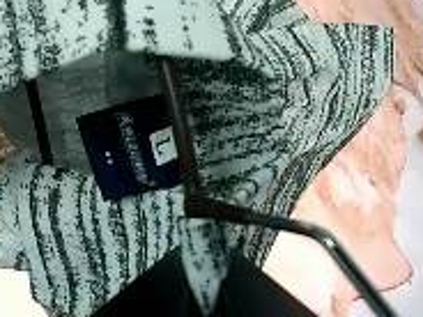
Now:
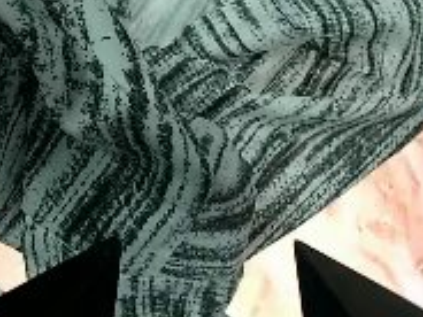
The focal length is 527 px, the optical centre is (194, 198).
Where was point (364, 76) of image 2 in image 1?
[302, 107]
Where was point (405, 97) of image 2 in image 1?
[335, 123]
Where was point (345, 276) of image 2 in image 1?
on the gripper
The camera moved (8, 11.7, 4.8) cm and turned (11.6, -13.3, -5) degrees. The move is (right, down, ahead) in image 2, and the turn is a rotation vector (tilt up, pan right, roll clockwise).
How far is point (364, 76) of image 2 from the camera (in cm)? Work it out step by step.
Same point in image 1: (302, 107)
Lens distortion: small
Corrected for the turn = (302, 107) rotated by (-11.6, 13.3, 5) degrees = (440, 228)
Parallax in y = 228 − 76 = 152 px
Pixels from centre = 228 − 198 = 30 px
Depth = (focal length × move down − pixels from centre × move ahead) / parallax = (527 × 11.7 − 30 × 4.8) / 152 = (6165.9 − 144) / 152 = 6021.9 / 152 = 39.6 cm
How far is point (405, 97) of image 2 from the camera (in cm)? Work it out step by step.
Same point in image 1: (335, 123)
Lens distortion: small
Corrected for the turn = (335, 123) rotated by (-11.6, 13.3, 5) degrees = (478, 248)
Parallax in y = 248 − 97 = 151 px
Pixels from centre = 248 − 198 = 50 px
Depth = (focal length × move down − pixels from centre × move ahead) / parallax = (527 × 11.7 − 50 × 4.8) / 151 = (6165.9 − 240) / 151 = 5925.9 / 151 = 39.2 cm
